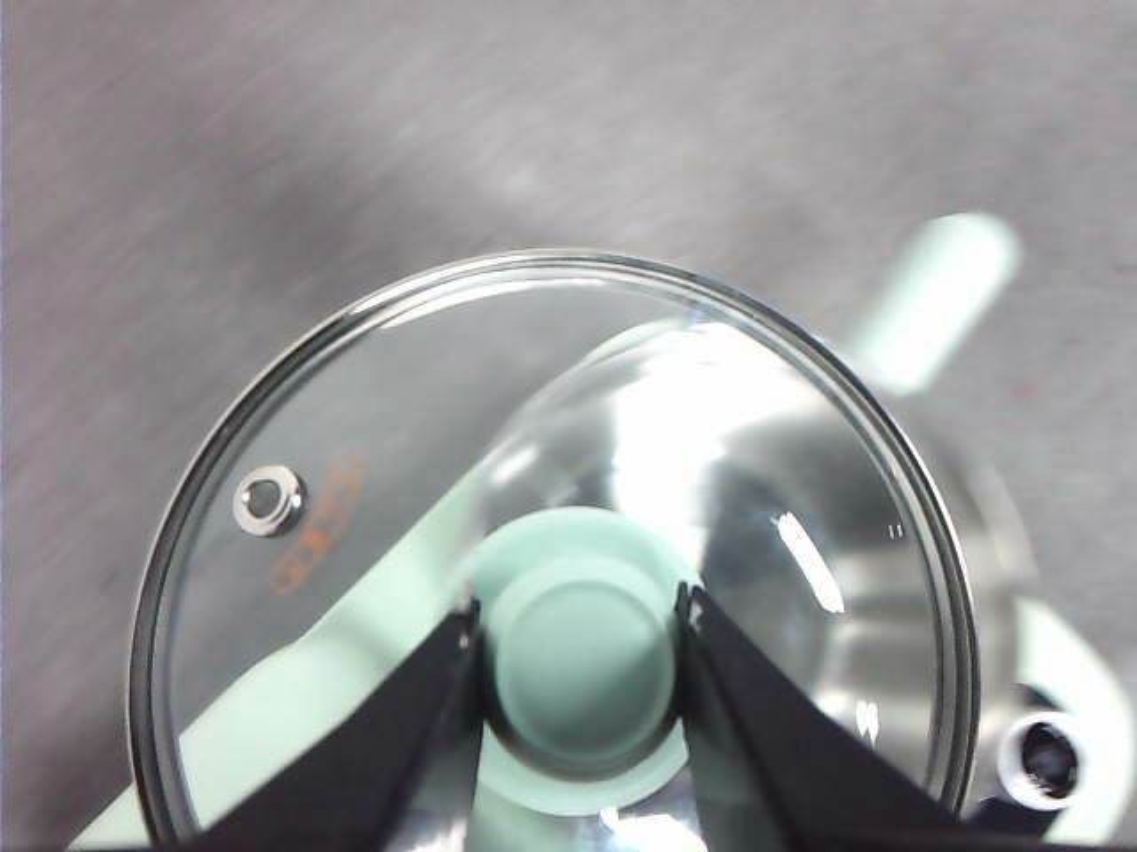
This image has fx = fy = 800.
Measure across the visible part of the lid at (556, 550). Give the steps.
Physical size ≈ 15.7 cm
Edges: (153, 550), (954, 550)
Apparent size = 954 − 153 = 801 px
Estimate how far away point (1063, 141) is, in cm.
42.1
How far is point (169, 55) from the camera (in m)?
0.413
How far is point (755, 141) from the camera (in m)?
0.413
